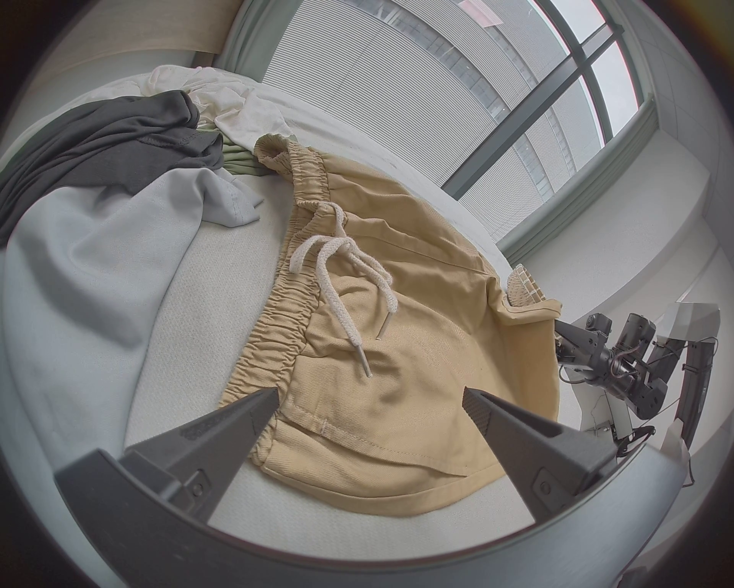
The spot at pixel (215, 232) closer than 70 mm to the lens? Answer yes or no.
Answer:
No.
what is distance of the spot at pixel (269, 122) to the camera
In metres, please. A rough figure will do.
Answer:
Maybe 0.21 m.
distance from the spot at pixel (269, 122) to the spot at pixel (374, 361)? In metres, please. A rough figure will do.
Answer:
Roughly 0.33 m.
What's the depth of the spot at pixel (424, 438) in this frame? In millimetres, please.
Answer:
113 mm from the camera.
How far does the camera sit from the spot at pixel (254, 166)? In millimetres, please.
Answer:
Approximately 179 mm.
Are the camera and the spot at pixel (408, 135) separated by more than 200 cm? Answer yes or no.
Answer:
No.
